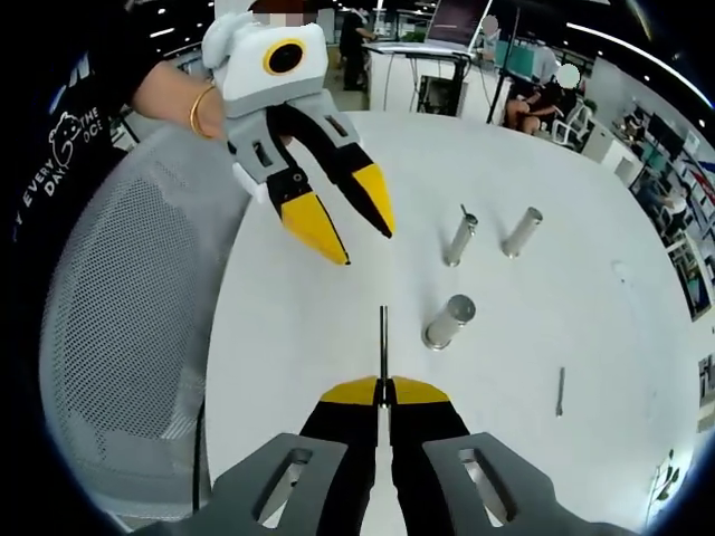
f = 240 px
(1) What distance is the point at x=551, y=195 from the camera at, in mm?
Solution: 324 mm
(2) Camera distance of the point at x=240, y=427, in mm?
Solution: 145 mm
(3) Tell me the distance from the camera to the point at x=458, y=408. [mm]
Solution: 163 mm
(4) Which of these is closer to the viewer: the point at x=460, y=106 or the point at x=411, y=122?
Solution: the point at x=411, y=122
